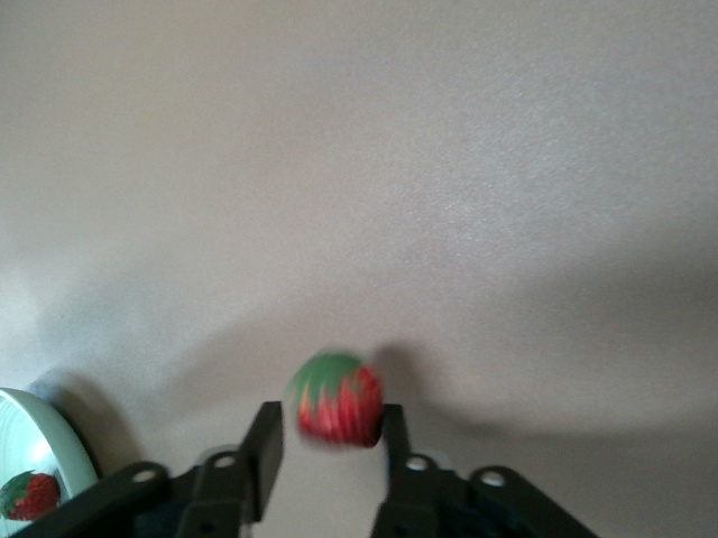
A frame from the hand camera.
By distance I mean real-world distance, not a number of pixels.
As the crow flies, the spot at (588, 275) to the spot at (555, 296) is 1.2 cm.
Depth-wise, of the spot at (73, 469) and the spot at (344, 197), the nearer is the spot at (344, 197).
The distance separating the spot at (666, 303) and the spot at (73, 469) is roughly 34.7 cm.
